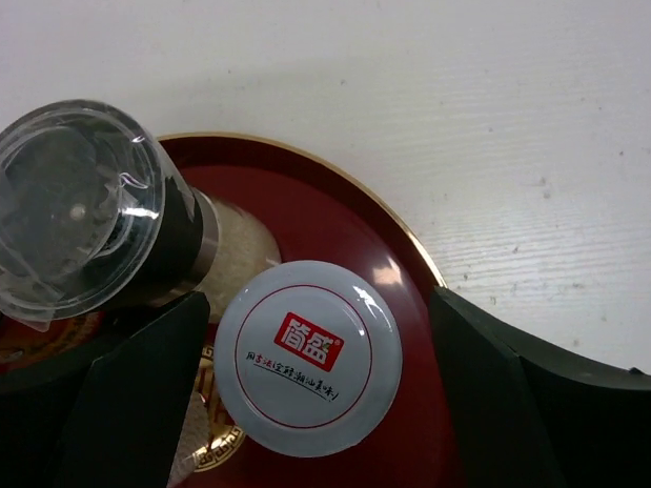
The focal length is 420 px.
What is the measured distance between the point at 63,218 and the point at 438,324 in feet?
0.380

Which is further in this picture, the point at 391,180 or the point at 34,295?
the point at 391,180

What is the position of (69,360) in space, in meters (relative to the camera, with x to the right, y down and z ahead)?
(-0.054, 0.025, 0.087)

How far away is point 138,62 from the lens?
28.5 centimetres

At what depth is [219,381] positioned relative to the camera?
0.134 metres

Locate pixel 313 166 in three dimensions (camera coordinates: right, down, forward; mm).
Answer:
(-6, -42, 226)

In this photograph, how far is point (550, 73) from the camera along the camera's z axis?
0.239 m

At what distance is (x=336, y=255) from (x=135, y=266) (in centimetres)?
13.7

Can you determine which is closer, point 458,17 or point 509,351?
point 509,351

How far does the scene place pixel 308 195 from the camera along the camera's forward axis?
242 mm

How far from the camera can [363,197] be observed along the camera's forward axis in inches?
8.56

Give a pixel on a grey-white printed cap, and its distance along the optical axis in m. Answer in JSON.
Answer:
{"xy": [305, 356], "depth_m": 0.131}

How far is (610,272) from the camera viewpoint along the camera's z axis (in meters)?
0.212

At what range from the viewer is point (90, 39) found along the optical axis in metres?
0.295

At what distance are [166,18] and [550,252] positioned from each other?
0.292 m

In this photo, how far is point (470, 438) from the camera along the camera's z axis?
4.15 inches

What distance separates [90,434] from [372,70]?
0.241m

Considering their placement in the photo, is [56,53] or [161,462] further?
[56,53]

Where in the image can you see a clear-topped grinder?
(77, 205)
